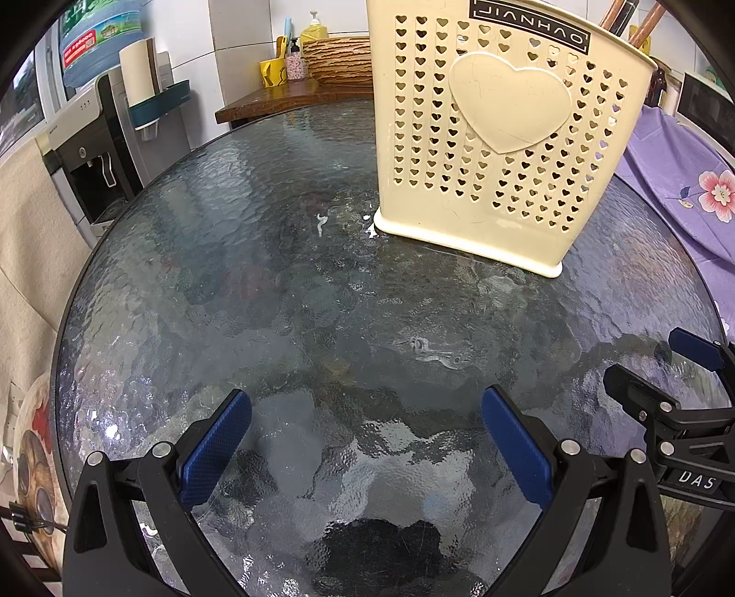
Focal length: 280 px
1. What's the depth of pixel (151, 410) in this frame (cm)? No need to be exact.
11 cm from the camera.
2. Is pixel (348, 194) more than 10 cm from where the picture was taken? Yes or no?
Yes.
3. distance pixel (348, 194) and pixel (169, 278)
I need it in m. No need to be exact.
approx 0.15 m
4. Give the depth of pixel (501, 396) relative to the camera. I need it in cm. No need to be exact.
Depth: 9 cm.
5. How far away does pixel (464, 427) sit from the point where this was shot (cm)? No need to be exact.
It's 11 cm away.
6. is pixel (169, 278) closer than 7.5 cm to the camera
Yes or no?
No.
